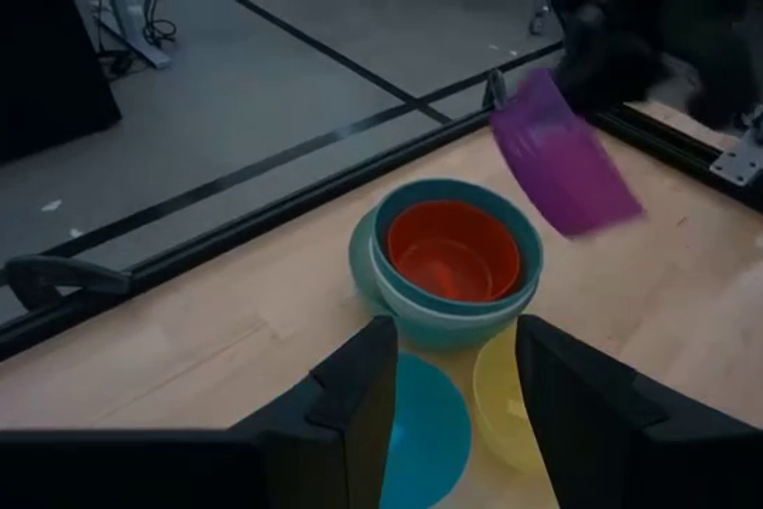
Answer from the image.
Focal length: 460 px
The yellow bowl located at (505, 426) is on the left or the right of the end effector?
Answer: Right.
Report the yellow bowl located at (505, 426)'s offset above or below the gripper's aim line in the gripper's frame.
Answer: Down: 8.0 inches.
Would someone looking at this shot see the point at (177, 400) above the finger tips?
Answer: No.
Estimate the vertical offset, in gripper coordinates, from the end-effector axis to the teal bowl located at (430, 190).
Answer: Down: 1.2 inches.
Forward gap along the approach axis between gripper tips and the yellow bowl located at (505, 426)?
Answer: 8.3 inches.
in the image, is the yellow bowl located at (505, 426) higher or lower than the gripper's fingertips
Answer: Lower.
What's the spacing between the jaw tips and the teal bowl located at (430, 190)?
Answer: 13.1 inches.
